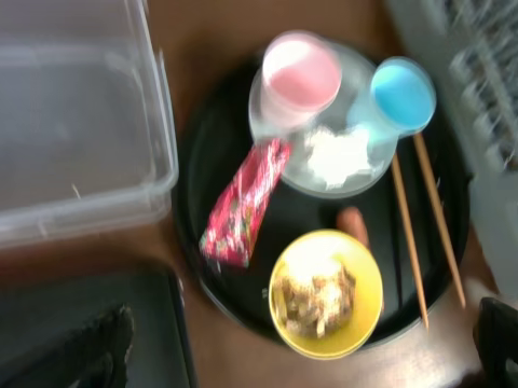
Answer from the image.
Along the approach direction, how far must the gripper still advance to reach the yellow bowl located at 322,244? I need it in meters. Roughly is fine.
0.24 m

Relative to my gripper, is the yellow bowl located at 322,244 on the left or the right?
right

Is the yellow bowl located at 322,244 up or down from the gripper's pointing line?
down

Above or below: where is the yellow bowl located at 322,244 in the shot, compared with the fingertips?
above

